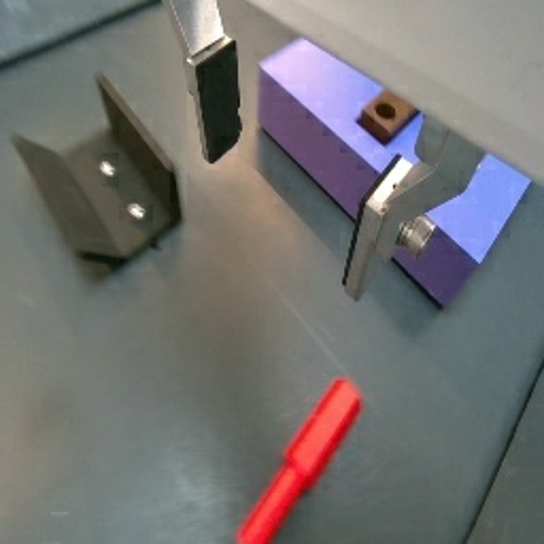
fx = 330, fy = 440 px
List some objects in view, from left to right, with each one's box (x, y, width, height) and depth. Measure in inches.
black metal bracket: [13, 74, 168, 187]; 11.7 in
red screwdriver: [236, 378, 127, 166]; 8.0 in
purple rectangular block: [259, 40, 270, 266]; 11.7 in
brown square nut: [359, 91, 60, 53]; 11.6 in

